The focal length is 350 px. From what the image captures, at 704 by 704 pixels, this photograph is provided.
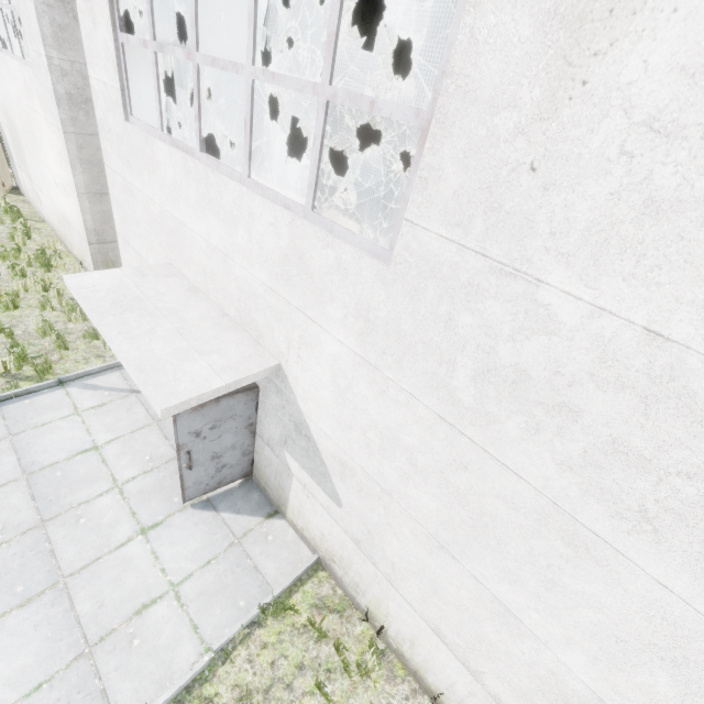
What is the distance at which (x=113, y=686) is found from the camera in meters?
4.06

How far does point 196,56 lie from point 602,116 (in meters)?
4.27

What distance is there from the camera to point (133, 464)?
623 centimetres

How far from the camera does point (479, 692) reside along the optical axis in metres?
3.82

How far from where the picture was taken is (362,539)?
4.51m

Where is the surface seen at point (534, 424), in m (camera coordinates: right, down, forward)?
(1.28, 0.51, 2.48)

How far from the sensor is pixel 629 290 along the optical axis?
6.20 feet

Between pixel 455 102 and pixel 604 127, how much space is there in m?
0.87

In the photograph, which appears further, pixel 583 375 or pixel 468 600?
pixel 468 600

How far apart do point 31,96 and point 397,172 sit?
10.5 metres

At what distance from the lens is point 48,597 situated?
15.0 feet

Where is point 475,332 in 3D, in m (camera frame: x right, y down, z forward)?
(0.90, -0.14, 2.57)

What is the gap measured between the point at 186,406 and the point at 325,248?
224 cm

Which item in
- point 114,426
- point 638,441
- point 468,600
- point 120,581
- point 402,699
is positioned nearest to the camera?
point 638,441

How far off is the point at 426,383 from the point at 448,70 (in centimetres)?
218

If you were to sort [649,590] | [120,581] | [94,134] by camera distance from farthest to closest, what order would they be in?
[94,134] → [120,581] → [649,590]

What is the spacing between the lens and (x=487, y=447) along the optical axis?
2.80 m

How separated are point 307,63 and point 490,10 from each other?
27.3ft

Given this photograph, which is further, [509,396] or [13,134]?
[13,134]

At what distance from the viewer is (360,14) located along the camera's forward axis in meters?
8.62

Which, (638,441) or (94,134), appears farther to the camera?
(94,134)

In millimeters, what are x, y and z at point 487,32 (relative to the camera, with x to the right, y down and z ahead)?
(762, -1792, 1974)

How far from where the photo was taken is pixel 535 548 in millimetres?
2783
